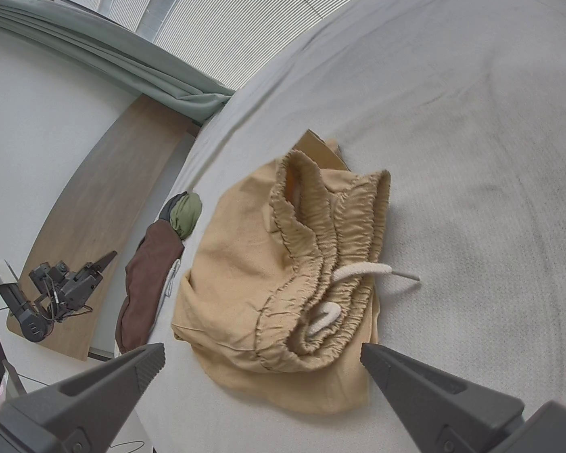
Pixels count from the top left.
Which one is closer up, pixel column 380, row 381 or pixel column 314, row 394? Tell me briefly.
pixel column 380, row 381
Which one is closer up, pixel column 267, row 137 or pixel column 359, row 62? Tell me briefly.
pixel column 359, row 62
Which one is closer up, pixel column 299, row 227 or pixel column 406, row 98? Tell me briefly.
pixel column 299, row 227
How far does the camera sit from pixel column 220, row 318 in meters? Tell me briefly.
About 0.125 m.
